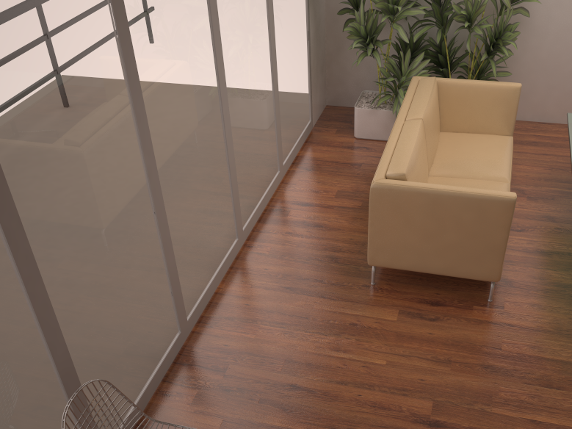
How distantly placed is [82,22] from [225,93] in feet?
5.15

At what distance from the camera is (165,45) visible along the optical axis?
3410mm

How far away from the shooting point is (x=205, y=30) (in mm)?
3853

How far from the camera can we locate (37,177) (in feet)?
8.28

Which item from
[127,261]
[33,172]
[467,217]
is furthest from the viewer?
[467,217]

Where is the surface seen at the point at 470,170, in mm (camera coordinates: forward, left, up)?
(4830, -1368, 327)

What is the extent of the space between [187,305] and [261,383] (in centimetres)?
69

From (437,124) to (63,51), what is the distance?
10.5 feet

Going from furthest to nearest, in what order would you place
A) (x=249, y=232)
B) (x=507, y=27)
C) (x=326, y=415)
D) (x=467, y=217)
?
(x=507, y=27) → (x=249, y=232) → (x=467, y=217) → (x=326, y=415)

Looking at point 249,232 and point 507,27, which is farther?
point 507,27

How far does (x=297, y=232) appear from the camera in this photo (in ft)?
16.4

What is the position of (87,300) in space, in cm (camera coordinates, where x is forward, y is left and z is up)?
(293, 90, -39)

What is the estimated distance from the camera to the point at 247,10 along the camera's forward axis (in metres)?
4.45

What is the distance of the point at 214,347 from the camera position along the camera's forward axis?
3.98 metres

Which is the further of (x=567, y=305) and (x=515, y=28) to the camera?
(x=515, y=28)

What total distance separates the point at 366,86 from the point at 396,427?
13.6 ft

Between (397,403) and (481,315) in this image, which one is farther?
(481,315)

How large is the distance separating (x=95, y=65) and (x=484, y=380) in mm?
2626

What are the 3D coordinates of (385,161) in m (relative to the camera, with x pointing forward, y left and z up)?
(4.20, -0.64, 0.34)

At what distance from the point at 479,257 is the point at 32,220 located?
2673mm

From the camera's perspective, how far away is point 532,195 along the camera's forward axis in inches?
207

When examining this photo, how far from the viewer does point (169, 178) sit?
3.60 metres

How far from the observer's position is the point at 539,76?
616 centimetres
